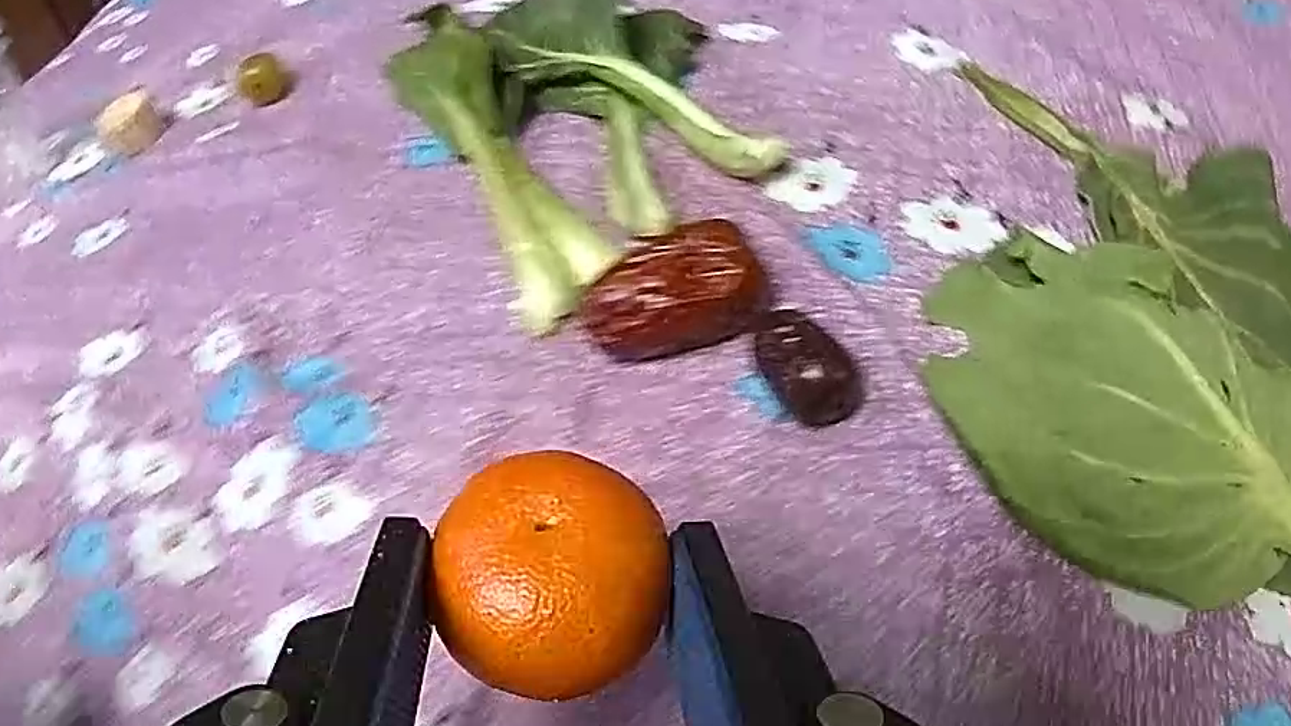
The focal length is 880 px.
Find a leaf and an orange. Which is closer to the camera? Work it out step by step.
Leaf: at (1114, 416), depth ≈ 14.3 cm
Orange: at (548, 552), depth ≈ 10.7 cm
Comparison: 10.7 < 14.3
Closer: orange
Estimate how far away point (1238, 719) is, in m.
0.105
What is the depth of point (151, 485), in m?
0.220
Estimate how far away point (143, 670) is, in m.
0.177
